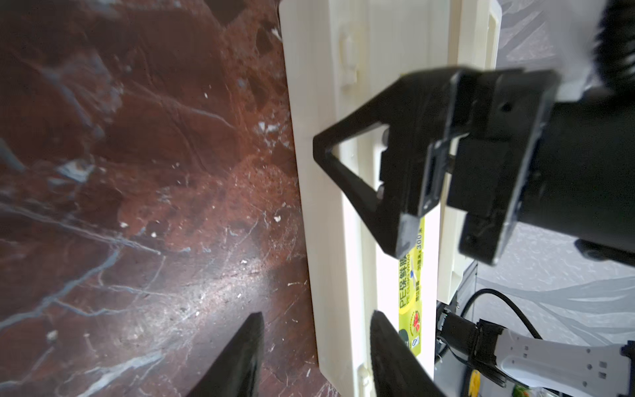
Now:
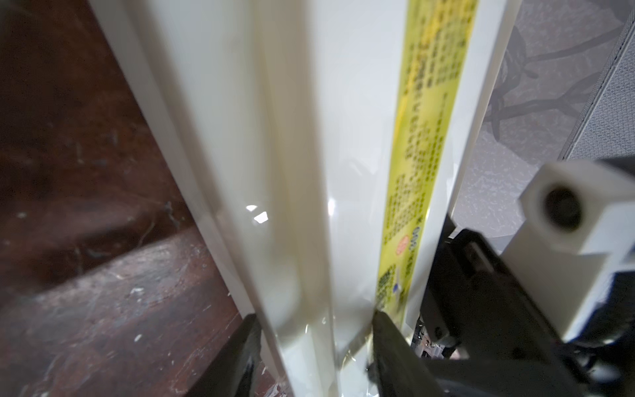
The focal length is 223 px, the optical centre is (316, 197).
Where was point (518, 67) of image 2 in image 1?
hidden
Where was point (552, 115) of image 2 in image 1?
hidden
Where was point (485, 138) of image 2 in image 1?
hidden
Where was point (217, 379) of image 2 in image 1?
on the gripper
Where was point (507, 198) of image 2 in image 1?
[550, 245]
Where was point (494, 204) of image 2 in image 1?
[537, 253]
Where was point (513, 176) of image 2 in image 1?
hidden
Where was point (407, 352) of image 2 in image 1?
on the gripper
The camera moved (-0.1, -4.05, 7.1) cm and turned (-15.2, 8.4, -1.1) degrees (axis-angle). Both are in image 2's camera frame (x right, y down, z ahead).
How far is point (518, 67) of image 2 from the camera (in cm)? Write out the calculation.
Same point in image 1: hidden, so can't triangulate
Depth ≈ 51.0 cm
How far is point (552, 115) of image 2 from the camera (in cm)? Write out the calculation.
Same point in image 1: hidden, so can't triangulate
Depth ≈ 50.1 cm
